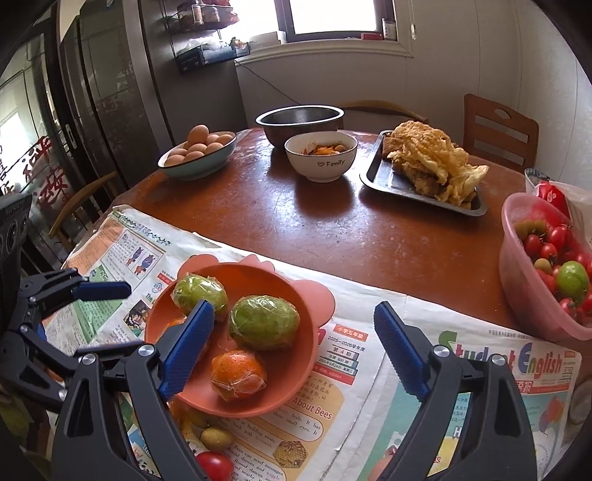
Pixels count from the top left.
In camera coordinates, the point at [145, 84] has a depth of 532 mm.
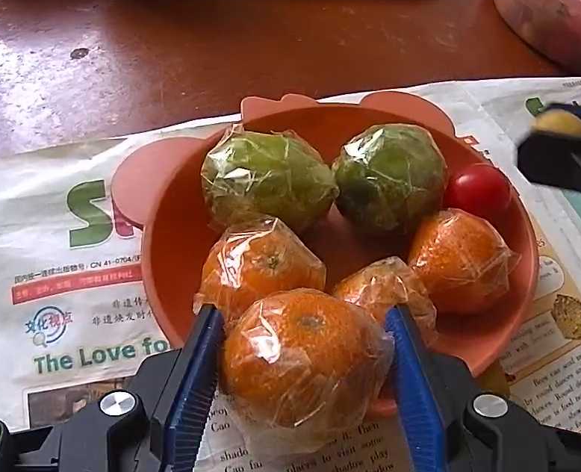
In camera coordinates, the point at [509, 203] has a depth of 183 mm.
